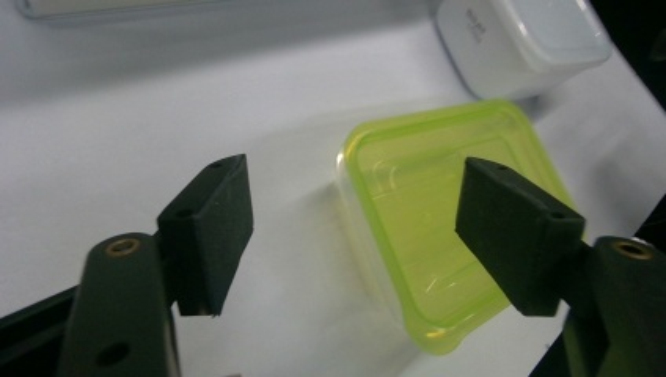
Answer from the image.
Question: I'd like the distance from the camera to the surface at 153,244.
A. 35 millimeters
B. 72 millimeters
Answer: B.

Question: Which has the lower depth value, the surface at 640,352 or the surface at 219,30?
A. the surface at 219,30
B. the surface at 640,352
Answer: B.

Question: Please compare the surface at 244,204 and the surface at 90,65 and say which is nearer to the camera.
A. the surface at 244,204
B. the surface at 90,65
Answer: A.

